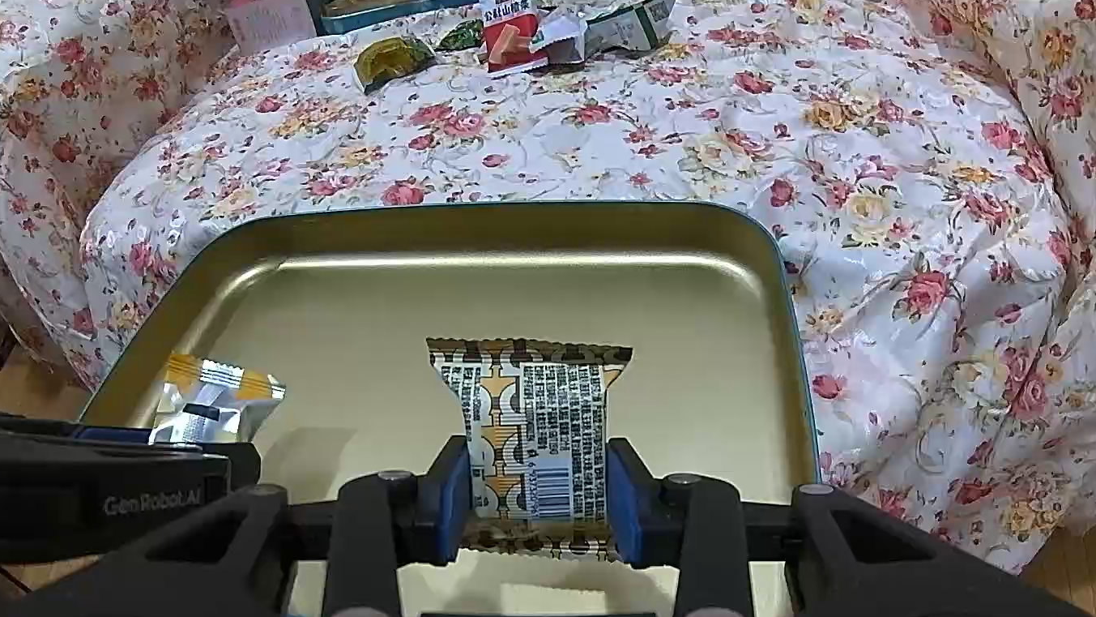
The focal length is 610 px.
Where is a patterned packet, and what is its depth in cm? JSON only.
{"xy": [533, 401], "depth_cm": 13.6}
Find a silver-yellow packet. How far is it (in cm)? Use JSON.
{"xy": [209, 401], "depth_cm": 20.3}
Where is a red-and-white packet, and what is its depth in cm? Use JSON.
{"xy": [510, 21], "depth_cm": 39.6}
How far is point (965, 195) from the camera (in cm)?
25.7
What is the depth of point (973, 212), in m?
0.248
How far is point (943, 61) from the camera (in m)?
0.359
